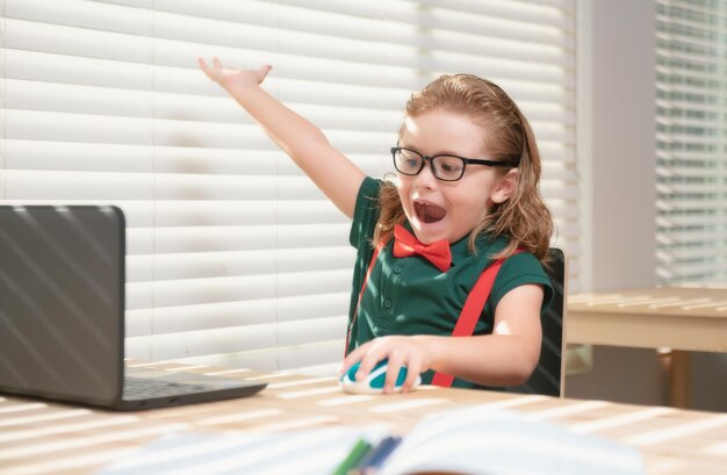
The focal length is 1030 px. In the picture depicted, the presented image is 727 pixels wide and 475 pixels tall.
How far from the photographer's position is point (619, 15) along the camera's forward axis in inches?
115

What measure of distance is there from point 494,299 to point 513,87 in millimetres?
1185

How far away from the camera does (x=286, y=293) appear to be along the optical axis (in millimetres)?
2047

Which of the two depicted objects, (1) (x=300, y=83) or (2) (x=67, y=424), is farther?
(1) (x=300, y=83)

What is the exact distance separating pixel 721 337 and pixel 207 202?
113 centimetres

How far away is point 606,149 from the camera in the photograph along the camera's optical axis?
289 centimetres

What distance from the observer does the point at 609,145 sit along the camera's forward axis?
2898 mm

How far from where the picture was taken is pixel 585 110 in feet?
9.34

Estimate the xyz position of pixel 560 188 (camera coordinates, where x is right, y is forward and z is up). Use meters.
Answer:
(0.53, 2.78, 0.13)

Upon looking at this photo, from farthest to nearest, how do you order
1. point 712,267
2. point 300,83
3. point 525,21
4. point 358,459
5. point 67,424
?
point 712,267, point 525,21, point 300,83, point 67,424, point 358,459

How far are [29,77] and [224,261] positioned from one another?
486mm

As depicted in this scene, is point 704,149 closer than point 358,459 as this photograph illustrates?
No

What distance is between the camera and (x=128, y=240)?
1.79m

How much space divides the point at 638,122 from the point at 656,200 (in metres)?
0.27

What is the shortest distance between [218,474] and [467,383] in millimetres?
833

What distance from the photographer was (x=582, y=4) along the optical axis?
2.83 meters

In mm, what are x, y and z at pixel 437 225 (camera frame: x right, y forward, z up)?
(116, 1634, 18)

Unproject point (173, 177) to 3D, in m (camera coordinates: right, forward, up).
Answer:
(-0.34, 1.86, 0.11)

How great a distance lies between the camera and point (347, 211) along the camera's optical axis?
6.05ft

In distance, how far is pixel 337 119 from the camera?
2154mm

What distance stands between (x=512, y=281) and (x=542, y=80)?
1295 millimetres

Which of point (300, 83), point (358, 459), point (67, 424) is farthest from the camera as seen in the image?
point (300, 83)

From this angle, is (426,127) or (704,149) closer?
(426,127)
